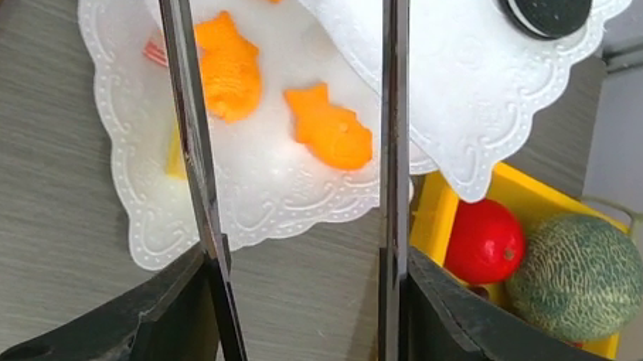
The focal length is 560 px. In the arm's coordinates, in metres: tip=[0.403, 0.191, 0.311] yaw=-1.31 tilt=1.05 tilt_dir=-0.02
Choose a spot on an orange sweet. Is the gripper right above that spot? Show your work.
Orange sweet: pixel (330, 130)
Spot straight below the gripper: (150, 251)
Offset right in the picture ≈ 0.082 m
Offset up in the picture ≈ 0.070 m
Picture right, in the arm's axes = (cos(yaw), sin(yaw)) = (cos(-1.31), sin(-1.31)) = (0.258, -0.966)
Picture up, in the arm's axes = (-sin(yaw), cos(yaw)) = (0.966, 0.258)
Move = offset right × picture right + offset up × picture up = 0.082 × (0.258, -0.966) + 0.070 × (0.966, 0.258) = (0.089, -0.061) m
New position = tip + move = (0.403, 0.191) + (0.089, -0.061) = (0.492, 0.130) m
Distance to move = √(0.089² + (-0.061)²) = 0.108 m
Lined up (within 0.02 m)? 0.108 ≥ 0.02, so no
